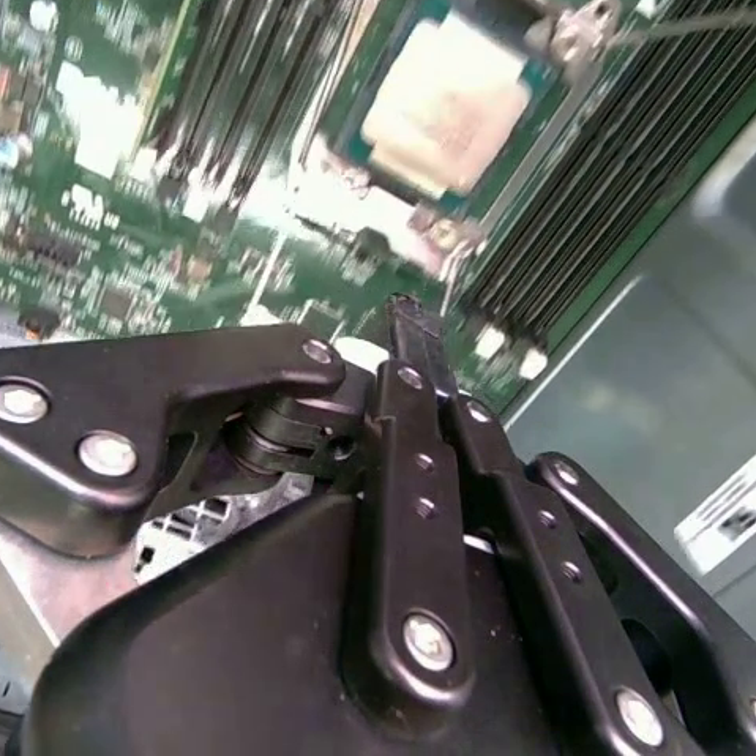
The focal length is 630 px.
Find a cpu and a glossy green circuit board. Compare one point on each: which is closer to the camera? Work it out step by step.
Cpu: at (445, 100), depth ~ 19.4 cm
Glossy green circuit board: at (59, 204), depth ~ 22.0 cm
Comparison: 19.4 < 22.0
Closer to the camera: cpu
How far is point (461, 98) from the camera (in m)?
0.193
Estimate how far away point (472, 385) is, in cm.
26.3
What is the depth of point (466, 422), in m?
0.124
